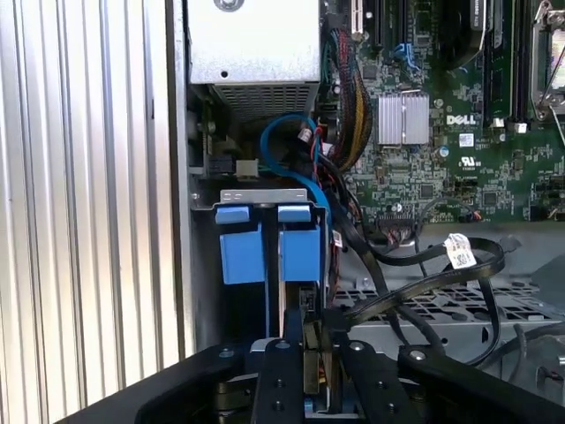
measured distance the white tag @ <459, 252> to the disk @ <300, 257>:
98 mm.
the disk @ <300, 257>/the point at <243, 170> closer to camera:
The disk @ <300, 257>.
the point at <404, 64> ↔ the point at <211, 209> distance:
228 mm.
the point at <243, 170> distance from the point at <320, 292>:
95 mm.
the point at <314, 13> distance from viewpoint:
163 mm.
